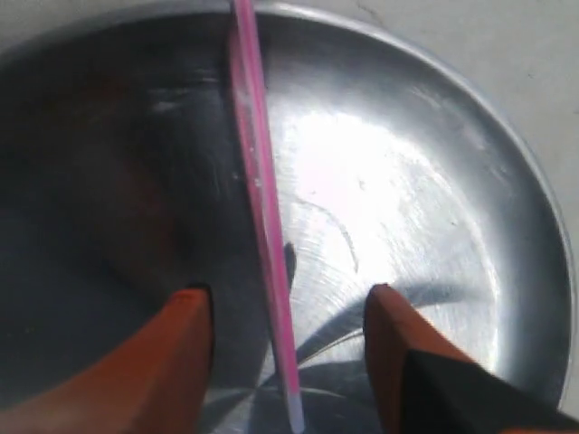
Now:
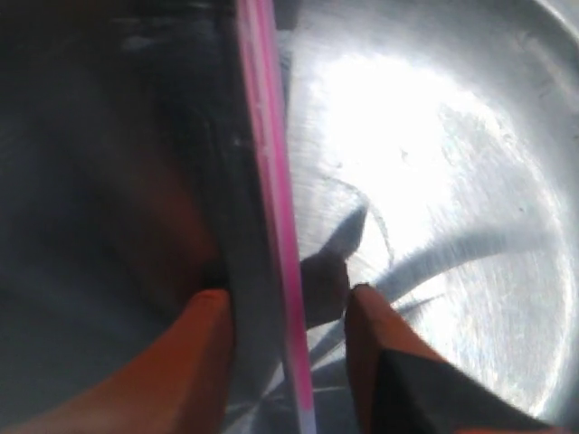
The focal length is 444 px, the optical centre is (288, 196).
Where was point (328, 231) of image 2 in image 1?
[306, 244]
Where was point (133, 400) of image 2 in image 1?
on the gripper
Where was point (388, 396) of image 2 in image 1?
on the gripper
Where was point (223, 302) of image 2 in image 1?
on the gripper
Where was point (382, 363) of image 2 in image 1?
on the gripper
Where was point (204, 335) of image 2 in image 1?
on the gripper
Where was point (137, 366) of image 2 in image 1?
on the gripper
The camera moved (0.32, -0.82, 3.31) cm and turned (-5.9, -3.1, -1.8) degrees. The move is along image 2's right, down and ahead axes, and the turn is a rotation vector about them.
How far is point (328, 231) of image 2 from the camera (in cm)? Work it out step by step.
In image 1: (306, 244)
Lens distortion: small
Corrected for the turn = (306, 244) rotated by (5.9, 3.1, 1.8) degrees = (329, 199)
Parallax in y = 199 - 231 = -32 px
Pixels from centre = 199 - 196 = 3 px
Depth = (focal length · move down - pixels from centre · move ahead) / parallax = (444 · (-0.82) - 3 · 3.31) / (-32) = (-364.08 - 9.93) / (-32) = -374.01 / (-32) = 11.7 cm
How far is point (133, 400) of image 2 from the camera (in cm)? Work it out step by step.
In image 1: it moves with the camera, so can't triangulate
Estimated depth ≈ 6.5 cm
